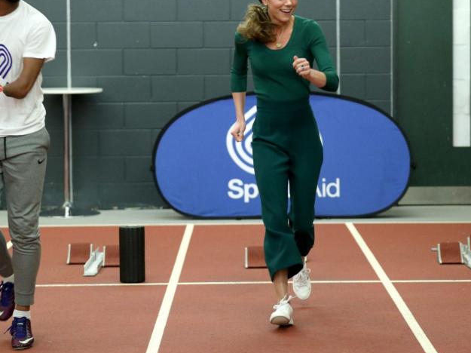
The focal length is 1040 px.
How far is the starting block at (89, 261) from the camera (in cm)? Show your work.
Edges: (66, 260), (118, 260)
Actual size ~ 35.6 cm
Apparent size = 118 - 66 = 52 px
Depth = focal length * actual size / apparent size = 1040 * 35.6 / 52 = 712.0 cm
